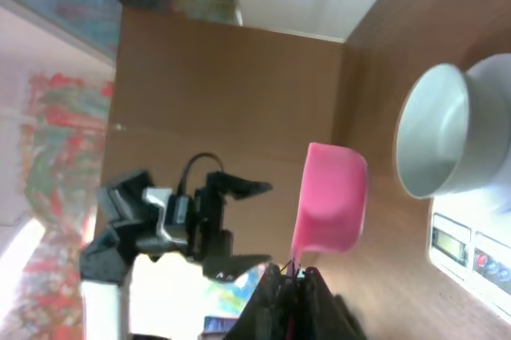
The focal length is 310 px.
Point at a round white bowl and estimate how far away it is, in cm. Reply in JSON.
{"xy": [474, 141], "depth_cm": 22.4}
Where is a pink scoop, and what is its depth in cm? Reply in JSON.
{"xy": [329, 225], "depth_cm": 10.7}
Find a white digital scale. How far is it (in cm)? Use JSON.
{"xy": [500, 223], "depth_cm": 25.8}
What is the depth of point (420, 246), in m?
0.42
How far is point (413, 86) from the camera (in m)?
0.51
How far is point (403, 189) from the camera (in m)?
0.49
